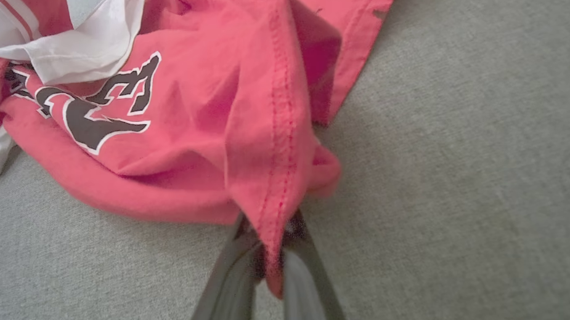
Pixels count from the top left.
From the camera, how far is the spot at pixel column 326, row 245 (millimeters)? ~124 mm
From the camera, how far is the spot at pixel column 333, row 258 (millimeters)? ~121 mm
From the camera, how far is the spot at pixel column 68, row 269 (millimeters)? ~148 mm
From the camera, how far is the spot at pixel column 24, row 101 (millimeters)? ~204 mm
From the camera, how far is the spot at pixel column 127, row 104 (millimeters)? ~185 mm
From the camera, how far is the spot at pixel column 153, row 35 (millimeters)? ~209 mm
